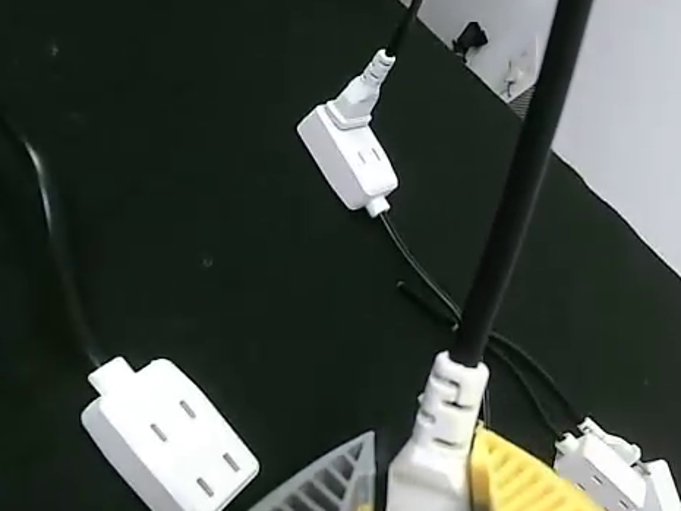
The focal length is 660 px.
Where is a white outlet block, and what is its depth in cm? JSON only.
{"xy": [167, 445], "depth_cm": 20.8}
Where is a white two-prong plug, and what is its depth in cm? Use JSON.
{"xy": [425, 507], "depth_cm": 11.9}
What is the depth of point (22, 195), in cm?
22.5
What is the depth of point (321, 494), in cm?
10.7
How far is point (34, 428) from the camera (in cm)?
20.0
